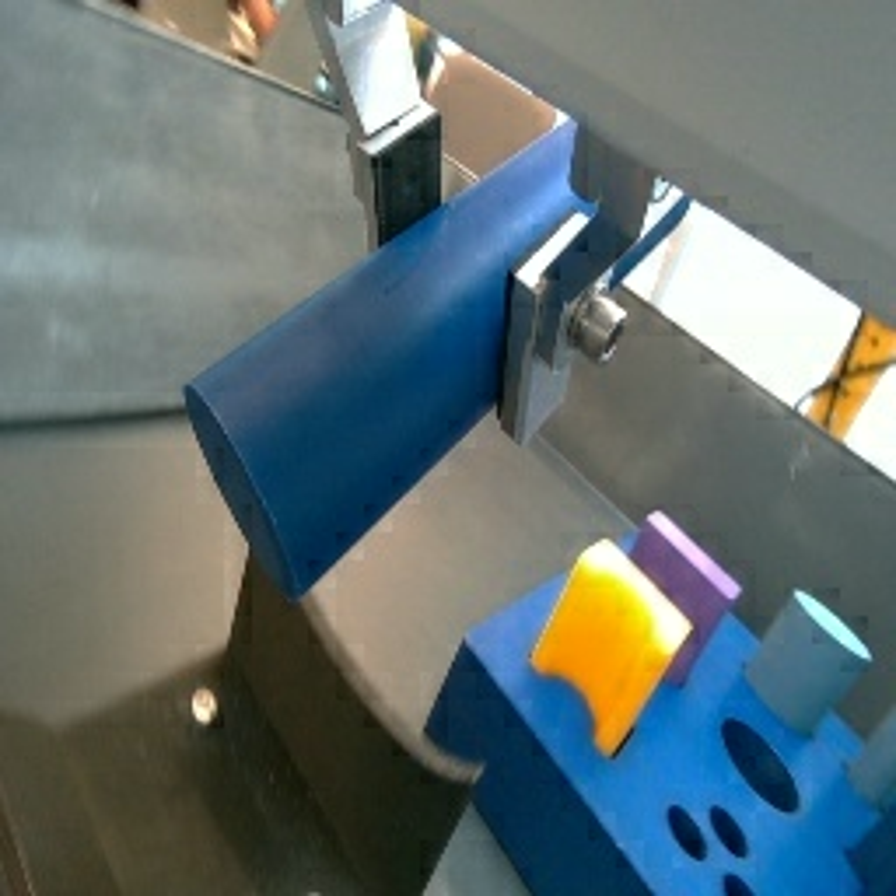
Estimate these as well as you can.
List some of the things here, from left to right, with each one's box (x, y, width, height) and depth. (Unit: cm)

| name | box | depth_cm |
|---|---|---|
| blue block with holes | [427, 578, 451, 318] | 25.2 |
| yellow plastic piece | [532, 542, 161, 214] | 24.9 |
| purple plastic piece | [630, 511, 112, 175] | 29.1 |
| light blue cylinder | [746, 592, 126, 143] | 31.0 |
| yellow plastic piece | [808, 315, 88, 126] | 49.5 |

